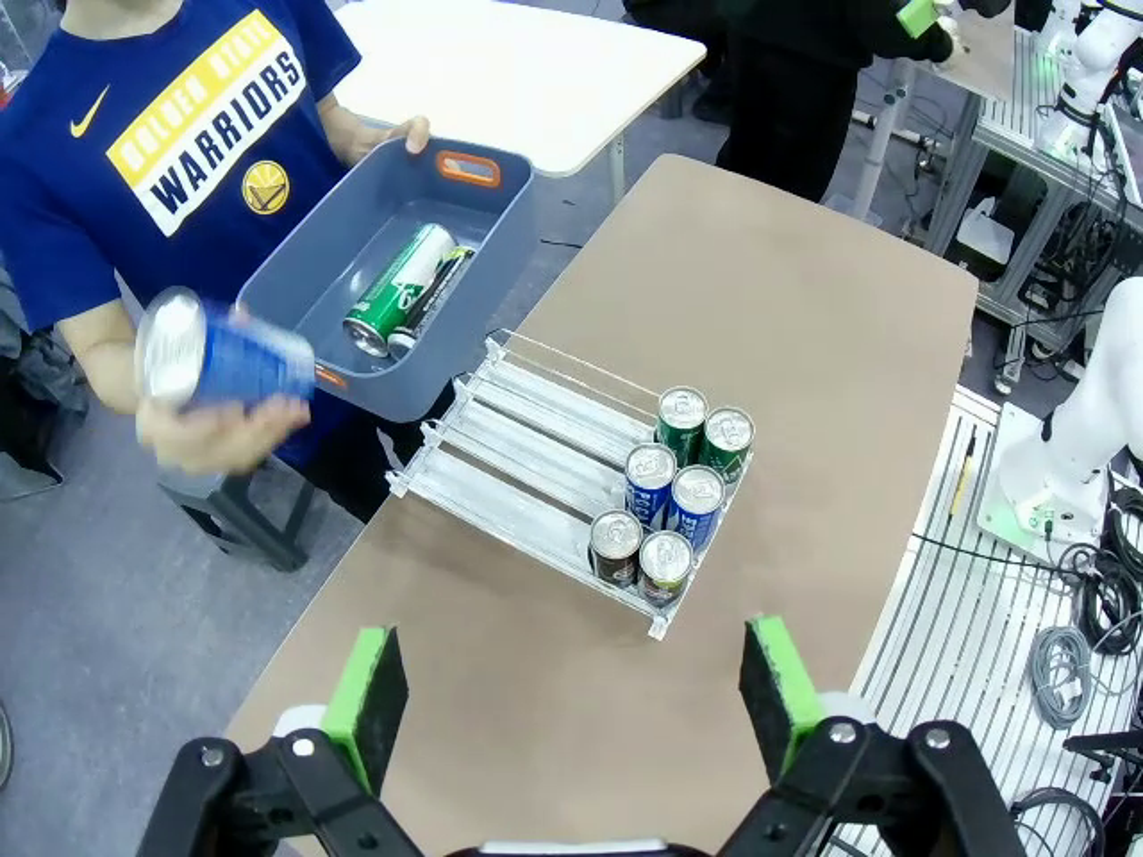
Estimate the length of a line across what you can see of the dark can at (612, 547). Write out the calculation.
Physical size ≈ 4.5 cm
Edge pixels: (591, 545), (638, 550)
Size in the image = √((638 - 591)² + (550 - 545)²) = 47 px
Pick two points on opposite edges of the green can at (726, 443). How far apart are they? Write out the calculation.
Physical size ≈ 4.7 cm
Edge pixels: (704, 438), (749, 450)
Size in the image = √((749 - 704)² + (450 - 438)²) = 47 px
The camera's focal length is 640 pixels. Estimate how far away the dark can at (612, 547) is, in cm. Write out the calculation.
Depth = focal length × physical size / size in the image = 640 × 4.5 / 47 = 61.3 cm
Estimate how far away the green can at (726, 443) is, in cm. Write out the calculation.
Depth = focal length × physical size / size in the image = 640 × 4.7 / 47 = 64.0 cm
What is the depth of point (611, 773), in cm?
61.5
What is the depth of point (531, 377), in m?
0.852
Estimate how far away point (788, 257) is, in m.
0.931
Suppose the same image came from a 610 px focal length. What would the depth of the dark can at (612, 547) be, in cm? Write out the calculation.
Depth = focal length × physical size / size in the image = 610 × 4.5 / 47 = 58.4 cm
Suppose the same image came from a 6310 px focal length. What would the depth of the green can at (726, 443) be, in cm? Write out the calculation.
Depth = focal length × physical size / size in the image = 6310 × 4.7 / 47 = 631.0 cm
